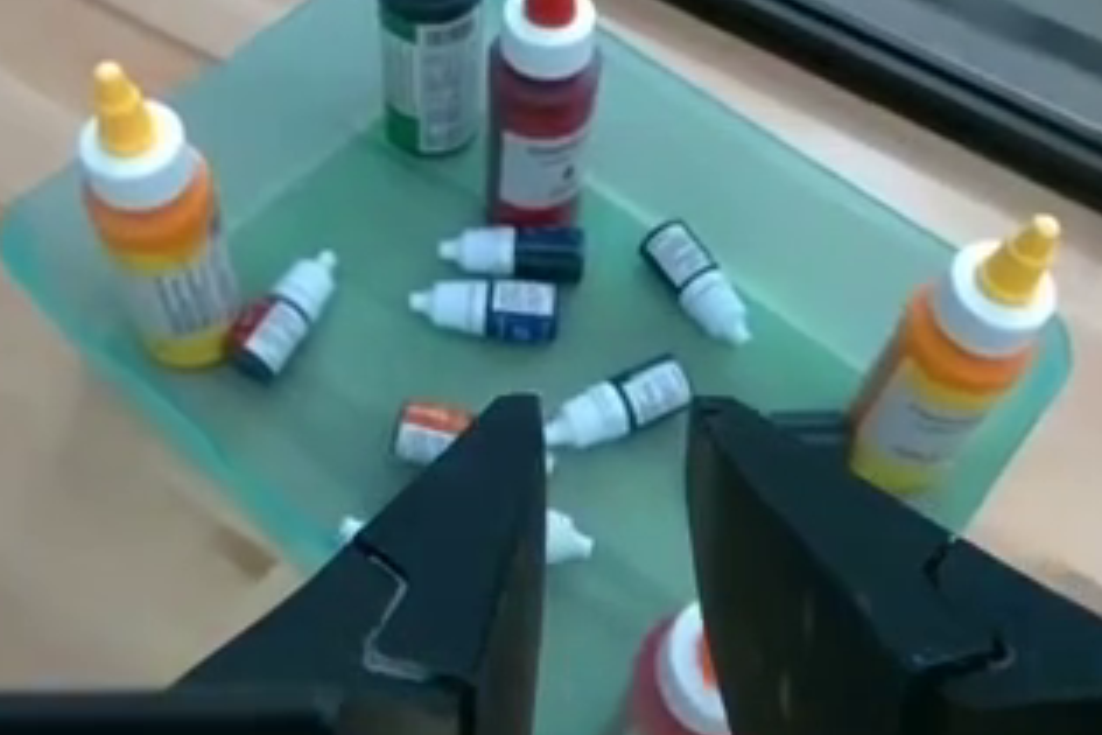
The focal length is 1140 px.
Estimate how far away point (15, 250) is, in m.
0.390
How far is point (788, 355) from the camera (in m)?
0.388
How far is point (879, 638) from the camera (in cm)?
6.7
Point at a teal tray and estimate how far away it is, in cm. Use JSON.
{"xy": [827, 257], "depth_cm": 41.3}
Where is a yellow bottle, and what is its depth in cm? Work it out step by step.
Pixel: (949, 362)
Opposite edges: (905, 316), (1016, 382)
Size in pixels = √((1016 − 905)² + (382 − 316)²) = 129 px
Physical size ≈ 3.3 cm
Distance = focal length × physical size / size in pixels = 1140 × 3.3 / 129 = 29.2 cm
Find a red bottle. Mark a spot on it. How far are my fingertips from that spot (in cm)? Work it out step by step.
Where the fingertips would meet: pixel (637, 459), depth ≈ 10.9 cm
Red bottle: pixel (547, 40), depth ≈ 33.0 cm
Forward = object depth − fingertip depth = 33.0 − 10.9 = 22.1 cm
Right of the fingertips ≈ -0.5 cm
Down from the fingertips ≈ -8.4 cm
Distance = √(forward² + right² + down²) = √(22.1² + (-0.5)² + (-8.4)²) = 23.6 cm
